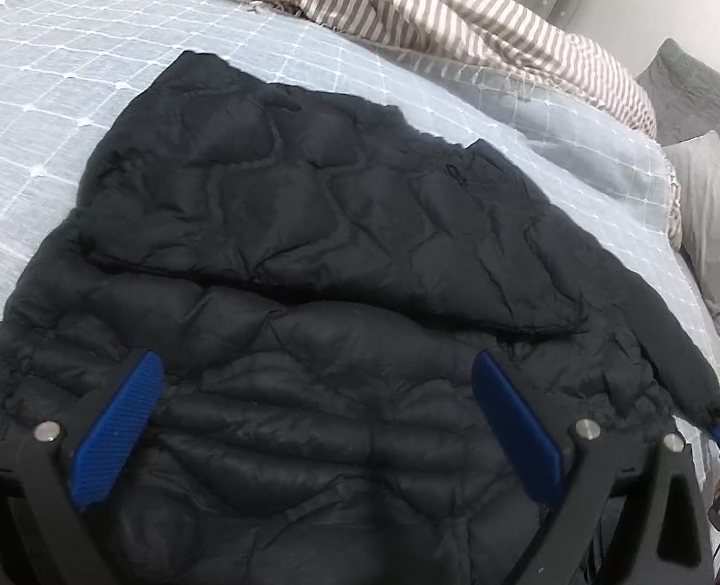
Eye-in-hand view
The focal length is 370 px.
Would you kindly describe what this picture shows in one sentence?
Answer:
A dark quilted puffer jacket lies partly folded on a pale checked cover, with two blue-tipped gripper fingers in the foreground and striped fabric and grey cushions or pillows behind.
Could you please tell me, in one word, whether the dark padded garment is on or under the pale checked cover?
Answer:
On
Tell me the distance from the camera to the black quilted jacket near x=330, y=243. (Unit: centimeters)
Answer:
About 19.0 cm.
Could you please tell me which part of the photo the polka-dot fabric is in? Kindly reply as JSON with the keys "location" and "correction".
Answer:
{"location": "along the top, towards the right", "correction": "The fabric there is striped in brown and white, not polka-dot."}
